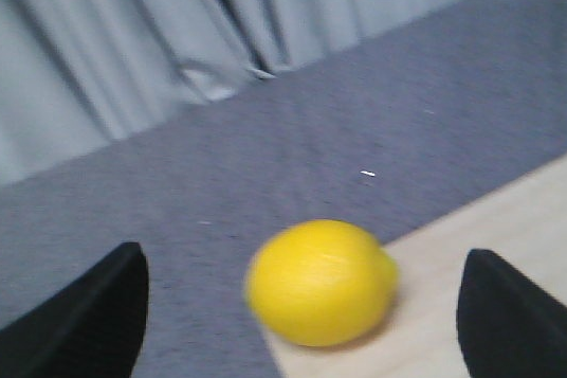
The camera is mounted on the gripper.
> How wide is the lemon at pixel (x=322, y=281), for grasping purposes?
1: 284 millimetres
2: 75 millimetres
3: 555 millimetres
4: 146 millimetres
2
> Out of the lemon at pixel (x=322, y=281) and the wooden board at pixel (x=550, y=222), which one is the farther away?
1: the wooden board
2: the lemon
1
